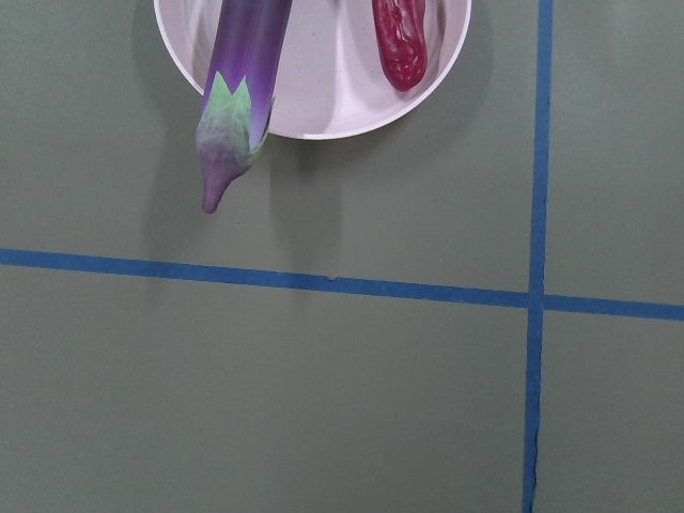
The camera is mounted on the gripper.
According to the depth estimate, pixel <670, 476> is 31.6 centimeters from the camera.
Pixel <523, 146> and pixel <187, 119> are 22.4 centimeters apart.
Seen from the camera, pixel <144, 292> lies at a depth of 31.2 centimeters.
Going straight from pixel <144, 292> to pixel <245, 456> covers 12.0 centimeters.
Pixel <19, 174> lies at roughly 31.5 centimeters from the camera.
